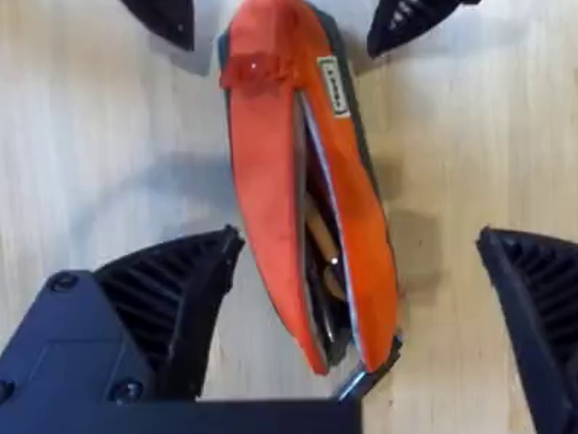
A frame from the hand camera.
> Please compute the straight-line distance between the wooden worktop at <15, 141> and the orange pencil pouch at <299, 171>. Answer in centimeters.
Close to 18.7 centimeters.
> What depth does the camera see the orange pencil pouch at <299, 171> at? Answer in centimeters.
28.5 centimeters or so.
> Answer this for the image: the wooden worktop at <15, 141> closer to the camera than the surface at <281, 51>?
No
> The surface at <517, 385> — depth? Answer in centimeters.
Roughly 39.8 centimeters from the viewpoint.
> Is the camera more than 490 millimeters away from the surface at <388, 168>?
No
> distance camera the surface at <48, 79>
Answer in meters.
Its depth is about 0.349 meters.
